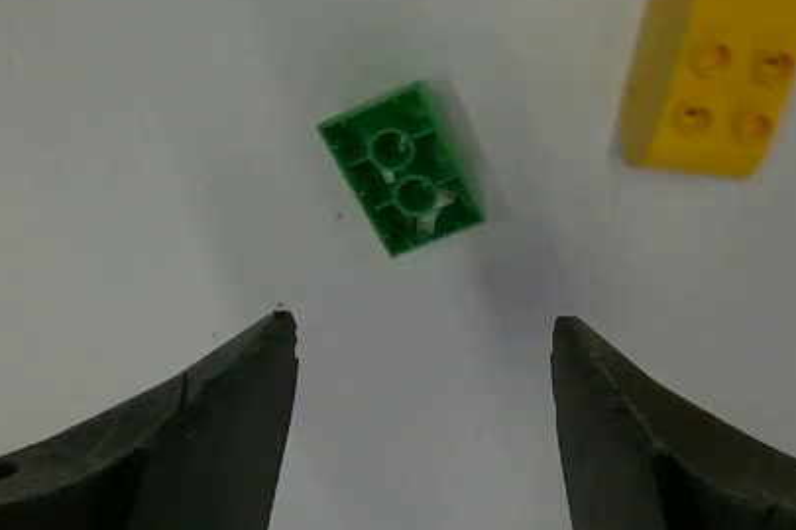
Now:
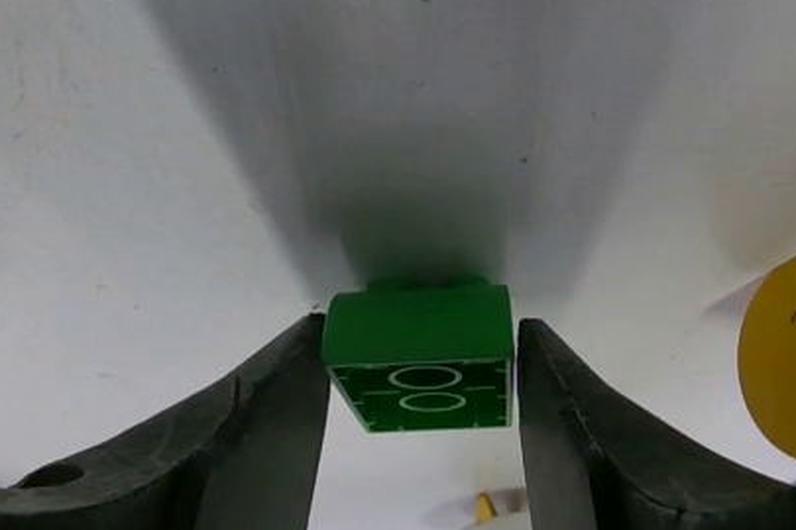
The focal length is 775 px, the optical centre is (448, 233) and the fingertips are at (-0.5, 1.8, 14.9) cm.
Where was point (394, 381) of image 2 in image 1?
[373, 158]
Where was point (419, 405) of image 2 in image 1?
[409, 205]
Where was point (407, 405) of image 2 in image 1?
[400, 205]
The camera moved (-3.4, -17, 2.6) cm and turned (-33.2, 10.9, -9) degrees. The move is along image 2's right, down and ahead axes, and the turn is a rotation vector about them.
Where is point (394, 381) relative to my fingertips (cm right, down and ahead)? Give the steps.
In image 1: (373, 158)
Lens distortion: small
Corrected for the turn = (373, 158) rotated by (33.2, -10.9, 9) degrees = (232, -436)
Parallax in y = -436 − 381 = -817 px
Pixels from centre = -436 − 233 = -669 px
Depth = (focal length × move down − pixels from centre × move ahead) / parallax = (775 × (-17) − (-669) × 2.6) / (-817) = (-13175 − (-1739.4)) / (-817) = -11435.6 / (-817) = 14.0 cm
Right of the camera = (x − centre x) × depth / focal length = (394 − 448) × 14.0 / 775 = -1.0 cm
Down from the camera = (y − centre y) × depth / focal length = (381 − 233) × 14.0 / 775 = 2.7 cm
From the fingertips = (right, down, depth) − fingertips = (-1.0, 2.7, 14.0) − (-0.5, 1.8, 14.9) = (-0.5, 0.9, -0.9) cm
Would closing now pinch that exact spot? yes
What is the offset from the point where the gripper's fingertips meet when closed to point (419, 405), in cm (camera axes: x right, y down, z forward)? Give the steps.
In image 1: (409, 205)
Lens distortion: small
Corrected for the turn = (409, 205) rotated by (33.2, -10.9, 9) degrees = (276, -347)
Parallax in y = -347 − 405 = -752 px
Pixels from centre = -347 − 233 = -580 px
Depth = (focal length × move down − pixels from centre × move ahead) / parallax = (775 × (-17) − (-580) × 2.6) / (-752) = (-13175 − (-1508)) / (-752) = -11667 / (-752) = 15.5 cm
Right of the camera = (x − centre x) × depth / focal length = (419 − 448) × 15.5 / 775 = -0.6 cm
Down from the camera = (y − centre y) × depth / focal length = (405 − 233) × 15.5 / 775 = 3.4 cm
From the fingertips = (right, down, depth) − fingertips = (-0.6, 3.4, 15.5) − (-0.5, 1.8, 14.9) = (-0.1, 1.6, 0.6) cm
Would closing now pinch that exact spot? maybe
